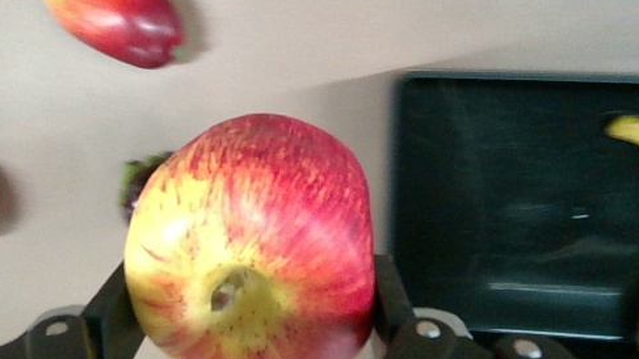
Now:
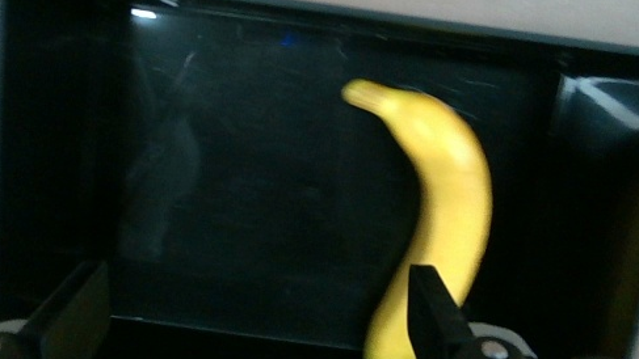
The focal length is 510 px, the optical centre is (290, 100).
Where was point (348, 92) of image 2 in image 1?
[609, 127]
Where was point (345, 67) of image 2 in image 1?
[607, 107]
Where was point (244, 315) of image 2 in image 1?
[524, 316]
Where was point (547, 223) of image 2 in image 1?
out of view
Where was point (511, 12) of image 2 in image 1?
out of view
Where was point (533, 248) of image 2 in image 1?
out of view
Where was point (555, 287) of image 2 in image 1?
out of view
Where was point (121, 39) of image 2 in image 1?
[416, 102]
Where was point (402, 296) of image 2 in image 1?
out of view
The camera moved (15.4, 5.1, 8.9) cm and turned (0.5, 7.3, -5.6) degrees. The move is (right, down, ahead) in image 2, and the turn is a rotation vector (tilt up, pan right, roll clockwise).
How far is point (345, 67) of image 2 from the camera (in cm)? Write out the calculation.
Match in image 1: (607, 107)
Lens distortion: small
Corrected for the turn = (607, 107) rotated by (-0.5, -7.3, 5.6) degrees = (521, 137)
Parallax in x = 521 - 345 = 176 px
Pixels from centre = 521 - 290 = 231 px
Depth = (focal length × move right - pixels from centre × move ahead) / parallax = (510 × 15.4 - 231 × 8.9) / 176 = (7854 - 2055.9) / 176 = 5798.1 / 176 = 32.9 cm
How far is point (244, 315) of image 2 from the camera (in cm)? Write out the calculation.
Match in image 1: (524, 316)
Lens distortion: small
Corrected for the turn = (524, 316) rotated by (-0.5, -7.3, 5.6) degrees = (429, 329)
Parallax in x = 429 - 244 = 185 px
Pixels from centre = 429 - 290 = 139 px
Depth = (focal length × move right - pixels from centre × move ahead) / parallax = (510 × 15.4 - 139 × 8.9) / 185 = (7854 - 1237.1) / 185 = 6616.9 / 185 = 35.8 cm
